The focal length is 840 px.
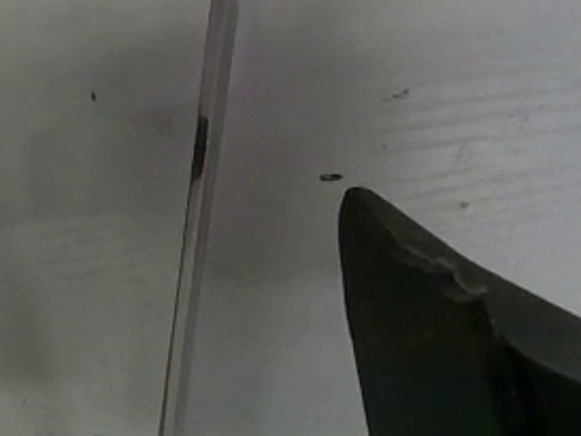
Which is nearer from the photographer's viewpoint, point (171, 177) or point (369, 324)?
point (369, 324)

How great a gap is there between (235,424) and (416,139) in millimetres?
78

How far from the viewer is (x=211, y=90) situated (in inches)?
6.59

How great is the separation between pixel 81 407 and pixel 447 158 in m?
0.100

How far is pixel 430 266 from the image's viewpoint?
109mm

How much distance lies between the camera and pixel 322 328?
18.9cm

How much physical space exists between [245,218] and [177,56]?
1.47 inches

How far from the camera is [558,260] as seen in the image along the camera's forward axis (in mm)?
185

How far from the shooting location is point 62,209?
176 mm

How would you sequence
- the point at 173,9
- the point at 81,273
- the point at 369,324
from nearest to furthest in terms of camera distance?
1. the point at 369,324
2. the point at 173,9
3. the point at 81,273

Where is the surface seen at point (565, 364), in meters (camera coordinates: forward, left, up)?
(0.079, -0.024, -0.013)

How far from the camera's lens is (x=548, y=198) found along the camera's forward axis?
0.590 feet

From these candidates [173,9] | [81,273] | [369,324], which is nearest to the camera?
[369,324]

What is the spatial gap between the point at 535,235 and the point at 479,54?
4.1 cm

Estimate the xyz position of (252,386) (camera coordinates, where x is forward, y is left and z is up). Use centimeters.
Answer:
(19.4, 0.9, -3.7)

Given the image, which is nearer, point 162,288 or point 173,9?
point 173,9

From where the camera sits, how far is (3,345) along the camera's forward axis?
187 mm

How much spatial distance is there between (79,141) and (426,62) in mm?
72

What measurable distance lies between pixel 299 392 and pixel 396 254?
3.37 inches

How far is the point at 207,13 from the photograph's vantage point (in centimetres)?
16.1

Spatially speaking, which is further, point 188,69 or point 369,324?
point 188,69

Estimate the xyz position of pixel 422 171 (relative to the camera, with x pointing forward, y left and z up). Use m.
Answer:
(0.176, -0.027, 0.010)

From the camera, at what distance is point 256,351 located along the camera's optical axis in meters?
0.190
